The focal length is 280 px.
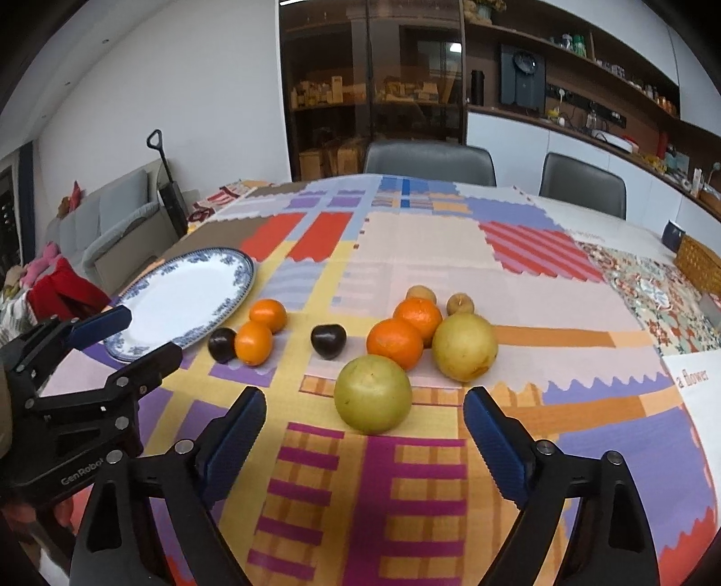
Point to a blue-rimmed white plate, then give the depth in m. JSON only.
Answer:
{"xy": [180, 298], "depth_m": 0.285}

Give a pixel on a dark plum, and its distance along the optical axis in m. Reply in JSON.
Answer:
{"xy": [222, 345], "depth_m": 0.207}

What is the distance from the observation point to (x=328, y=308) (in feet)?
0.875

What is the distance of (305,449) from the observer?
0.159 meters

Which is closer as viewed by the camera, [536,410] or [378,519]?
[378,519]

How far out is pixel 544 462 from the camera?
0.061 meters

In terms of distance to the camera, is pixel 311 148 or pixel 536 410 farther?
pixel 311 148

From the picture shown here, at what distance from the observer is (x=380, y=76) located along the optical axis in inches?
39.74

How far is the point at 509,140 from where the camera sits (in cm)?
90.5

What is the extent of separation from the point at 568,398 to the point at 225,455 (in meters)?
0.231

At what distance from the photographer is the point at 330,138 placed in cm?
123.5

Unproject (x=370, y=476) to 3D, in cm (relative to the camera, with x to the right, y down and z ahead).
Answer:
(0.3, 9.9, 14.5)

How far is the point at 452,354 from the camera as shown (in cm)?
17.7

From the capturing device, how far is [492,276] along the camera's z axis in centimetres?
30.2

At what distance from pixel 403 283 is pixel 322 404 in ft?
0.524

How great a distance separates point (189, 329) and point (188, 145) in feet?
6.474

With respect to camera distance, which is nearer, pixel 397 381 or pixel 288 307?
pixel 397 381

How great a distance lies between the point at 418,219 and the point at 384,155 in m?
0.369

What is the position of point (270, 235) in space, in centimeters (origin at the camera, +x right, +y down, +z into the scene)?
(-15.0, -12.0, 41.3)
